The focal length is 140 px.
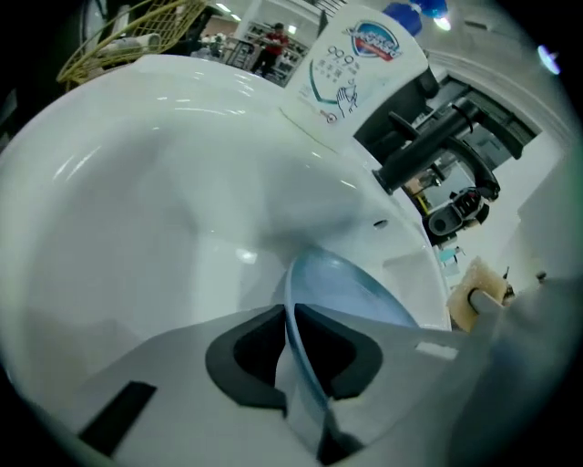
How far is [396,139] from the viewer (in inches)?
15.99

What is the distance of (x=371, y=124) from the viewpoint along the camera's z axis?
1.581 ft

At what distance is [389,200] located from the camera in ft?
0.576
